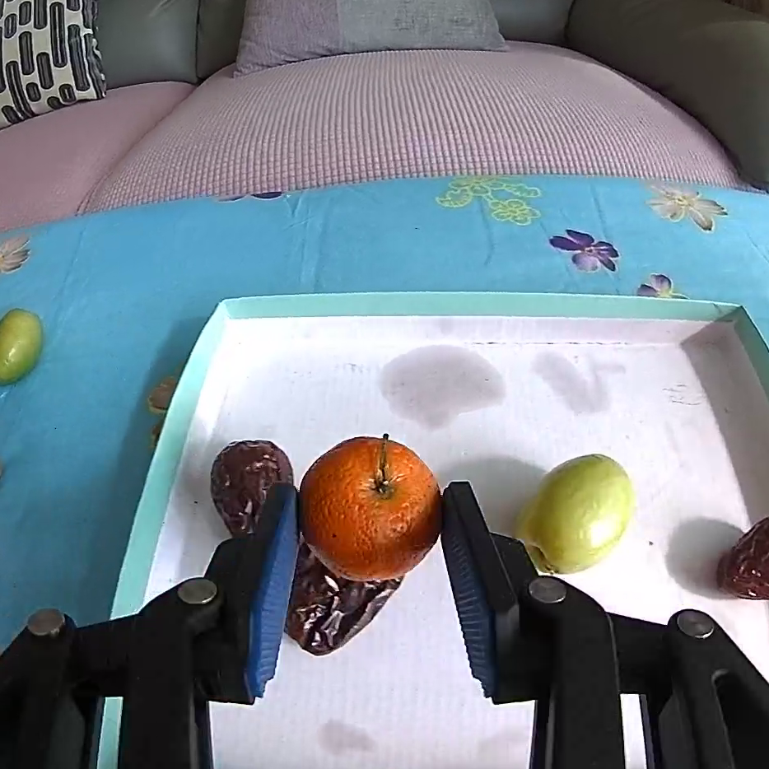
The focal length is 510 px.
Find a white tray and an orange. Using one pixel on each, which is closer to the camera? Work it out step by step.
White tray: at (378, 743), depth ≈ 13.8 cm
Orange: at (369, 501), depth ≈ 9.7 cm
Compare the depths: 9.7 < 13.8
Closer to the camera: orange
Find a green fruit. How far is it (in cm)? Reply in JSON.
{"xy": [580, 512], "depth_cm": 15.3}
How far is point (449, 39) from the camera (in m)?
0.600
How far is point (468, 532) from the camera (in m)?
0.094
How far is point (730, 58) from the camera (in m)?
0.402
